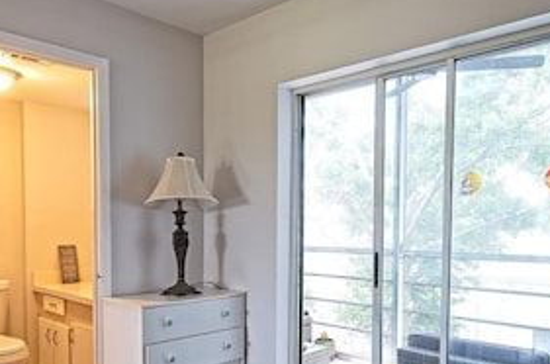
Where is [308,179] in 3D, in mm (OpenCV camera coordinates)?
(197, 2, 2998)

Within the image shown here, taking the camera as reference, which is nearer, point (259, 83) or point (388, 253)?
point (388, 253)

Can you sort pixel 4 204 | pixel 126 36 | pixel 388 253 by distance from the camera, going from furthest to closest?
1. pixel 4 204
2. pixel 126 36
3. pixel 388 253

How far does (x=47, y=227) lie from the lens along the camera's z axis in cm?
408

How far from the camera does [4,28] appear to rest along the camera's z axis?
250cm

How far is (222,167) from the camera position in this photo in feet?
10.7

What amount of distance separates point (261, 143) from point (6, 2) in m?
1.48

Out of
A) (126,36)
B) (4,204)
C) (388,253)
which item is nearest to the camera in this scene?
(388,253)

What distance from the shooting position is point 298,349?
2.90 meters

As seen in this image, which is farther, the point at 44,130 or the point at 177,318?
the point at 44,130

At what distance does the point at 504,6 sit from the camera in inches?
84.0

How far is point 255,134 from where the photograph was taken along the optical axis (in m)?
3.07

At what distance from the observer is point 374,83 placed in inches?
105

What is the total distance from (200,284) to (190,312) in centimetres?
53

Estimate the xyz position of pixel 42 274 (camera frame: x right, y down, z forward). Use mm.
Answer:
(-1957, 796, 3993)

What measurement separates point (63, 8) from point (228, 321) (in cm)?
197

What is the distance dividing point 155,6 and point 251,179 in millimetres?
1135

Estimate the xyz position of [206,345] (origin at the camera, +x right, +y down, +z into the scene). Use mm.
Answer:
(-406, 970, 2764)

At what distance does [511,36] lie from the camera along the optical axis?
220cm

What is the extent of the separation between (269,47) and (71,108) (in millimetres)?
2147

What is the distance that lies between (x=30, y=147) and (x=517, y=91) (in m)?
3.62

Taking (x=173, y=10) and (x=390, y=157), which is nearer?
(x=390, y=157)

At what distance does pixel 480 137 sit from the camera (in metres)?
2.25
